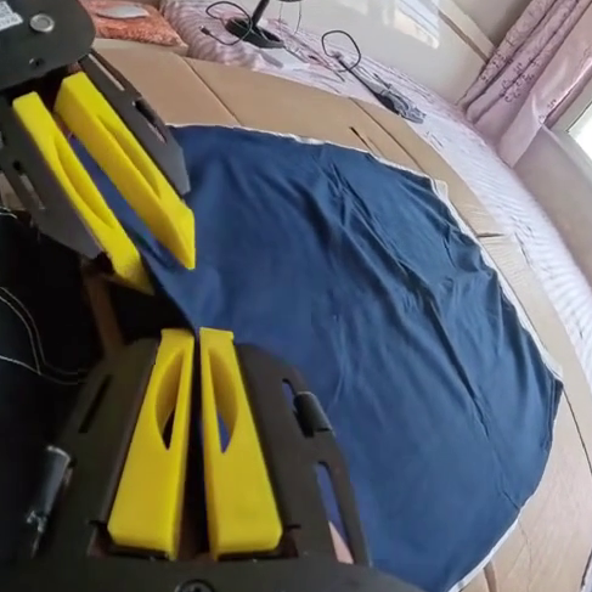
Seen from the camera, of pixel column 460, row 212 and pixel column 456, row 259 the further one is pixel column 460, row 212.
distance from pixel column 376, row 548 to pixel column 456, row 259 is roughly 60 centimetres
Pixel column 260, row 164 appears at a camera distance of 54 centimetres.
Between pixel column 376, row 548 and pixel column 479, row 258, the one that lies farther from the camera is pixel column 479, row 258.
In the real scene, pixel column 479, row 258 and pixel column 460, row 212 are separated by 26 centimetres, point to point.
